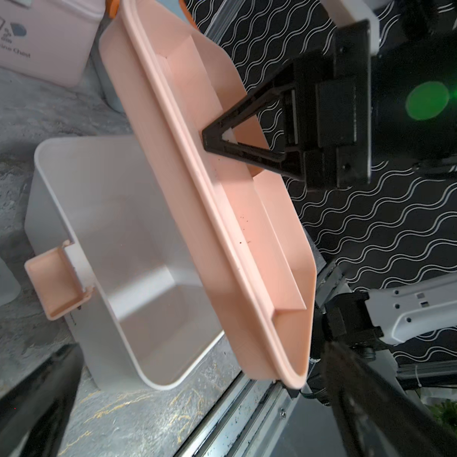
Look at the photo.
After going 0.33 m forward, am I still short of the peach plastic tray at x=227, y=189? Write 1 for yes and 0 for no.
0
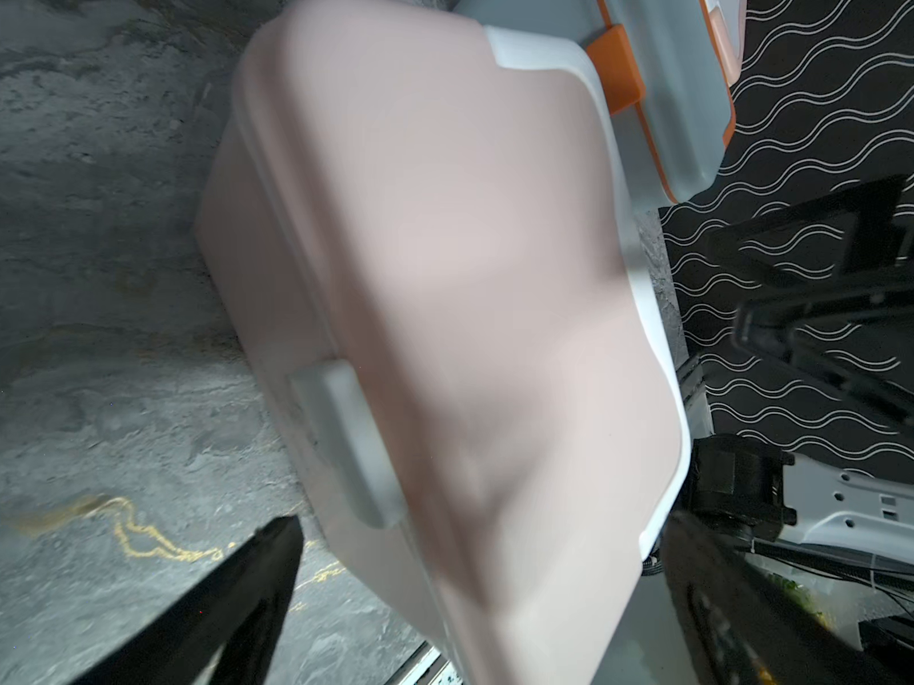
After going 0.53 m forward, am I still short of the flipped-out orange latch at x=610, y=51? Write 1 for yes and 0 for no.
0
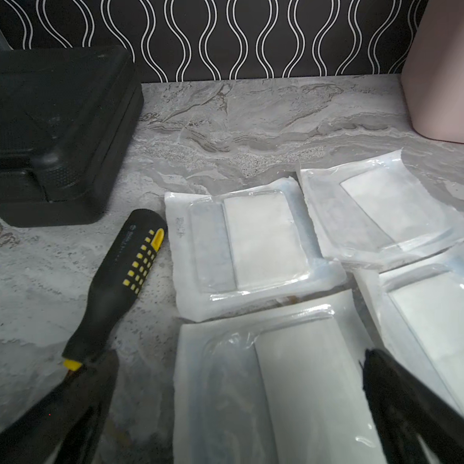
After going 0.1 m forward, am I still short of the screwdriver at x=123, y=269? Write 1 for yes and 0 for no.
0
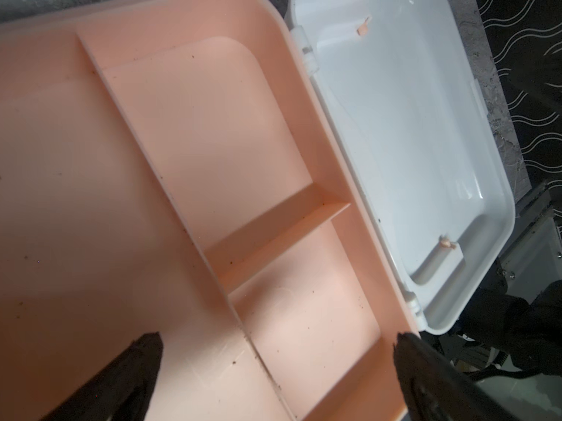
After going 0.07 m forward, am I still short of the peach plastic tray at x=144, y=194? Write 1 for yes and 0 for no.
0
